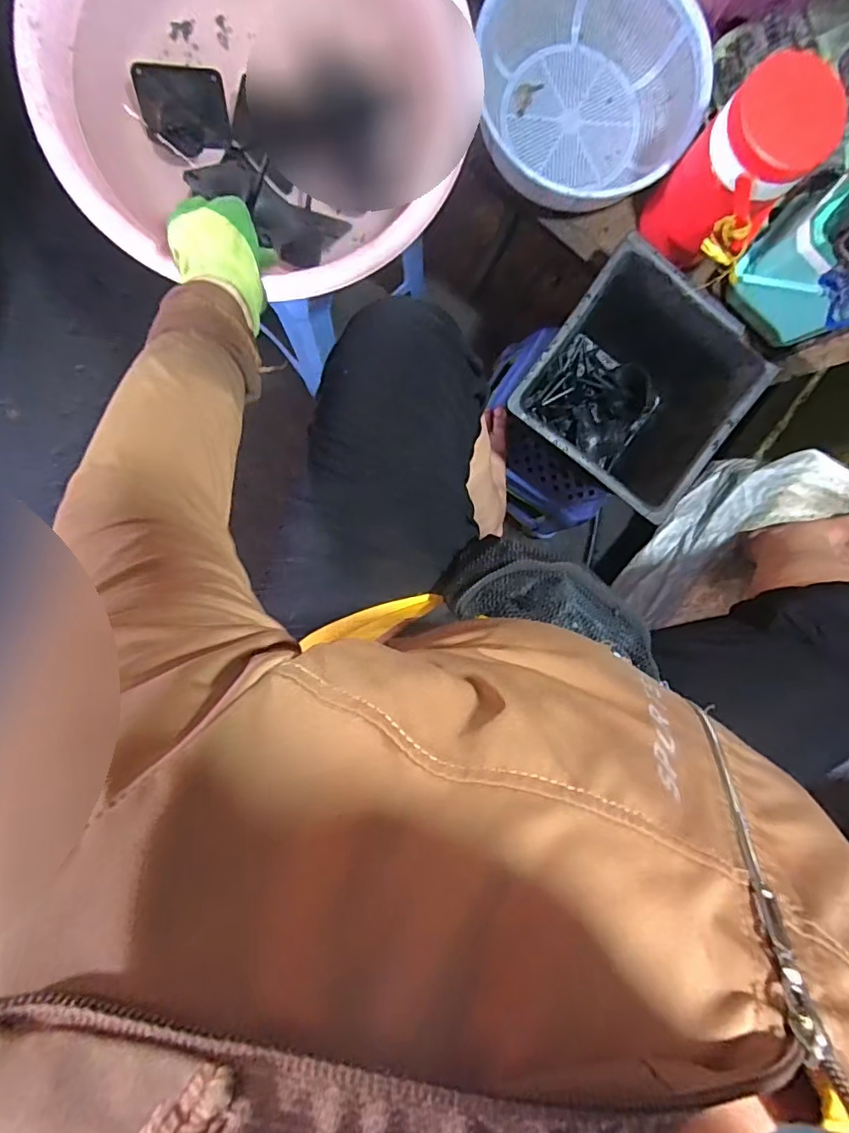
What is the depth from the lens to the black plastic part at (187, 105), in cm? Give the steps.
Edge pixels: (139, 111), (228, 111)
True span parallel to the image plane ≈ 9.9 cm
Apparent span = 228 - 139 = 89 px
Focal length ≈ 550 px
Distance from the camera = focal length × true span / apparent span = 550 × 9.9 / 89 = 61.2 cm
